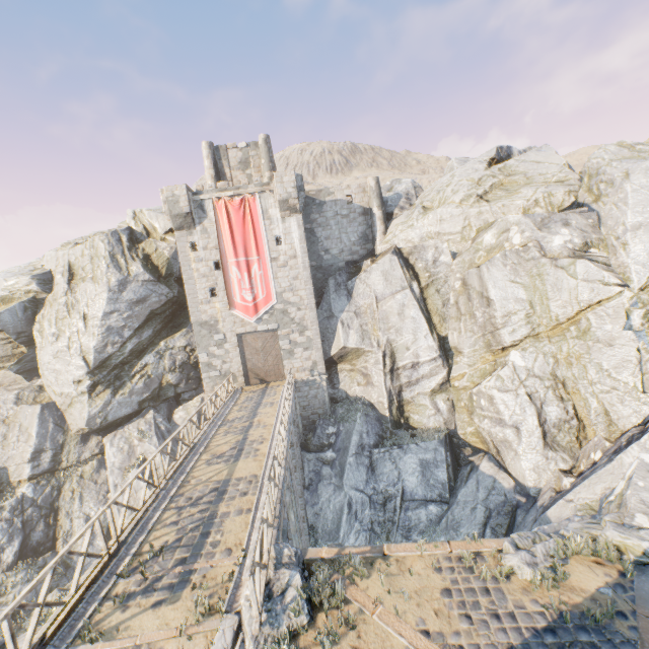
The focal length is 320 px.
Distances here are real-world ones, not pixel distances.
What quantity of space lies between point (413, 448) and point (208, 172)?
26.3 metres

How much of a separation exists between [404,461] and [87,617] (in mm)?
16067

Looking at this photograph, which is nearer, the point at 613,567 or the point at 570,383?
the point at 613,567

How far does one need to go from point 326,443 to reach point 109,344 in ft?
54.9

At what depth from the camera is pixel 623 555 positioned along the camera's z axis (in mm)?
6391

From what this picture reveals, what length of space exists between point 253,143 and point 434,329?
70.6 ft

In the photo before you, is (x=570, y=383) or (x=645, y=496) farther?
(x=570, y=383)

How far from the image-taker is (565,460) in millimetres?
14422

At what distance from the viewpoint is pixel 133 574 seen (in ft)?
25.2

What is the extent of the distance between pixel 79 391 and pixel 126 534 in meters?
17.8

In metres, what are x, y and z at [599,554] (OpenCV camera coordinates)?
(5.47, 4.56, 6.45)

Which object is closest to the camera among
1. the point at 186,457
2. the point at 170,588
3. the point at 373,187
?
the point at 170,588

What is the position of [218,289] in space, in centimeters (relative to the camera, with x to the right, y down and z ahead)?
(-762, -252, 2334)

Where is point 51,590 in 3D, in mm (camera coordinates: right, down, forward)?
(-15304, 14907, 18172)

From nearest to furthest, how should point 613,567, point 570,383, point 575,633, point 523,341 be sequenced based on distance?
point 575,633
point 613,567
point 570,383
point 523,341

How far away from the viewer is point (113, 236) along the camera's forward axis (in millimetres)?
24172

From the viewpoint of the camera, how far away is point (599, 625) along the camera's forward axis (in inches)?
209

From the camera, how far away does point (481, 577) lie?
6387mm

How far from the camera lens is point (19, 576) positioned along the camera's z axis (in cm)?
1800

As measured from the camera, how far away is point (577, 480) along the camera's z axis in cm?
1298

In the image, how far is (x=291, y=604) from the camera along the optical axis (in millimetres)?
6203

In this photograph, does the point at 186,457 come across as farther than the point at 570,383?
No

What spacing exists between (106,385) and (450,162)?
36.0m
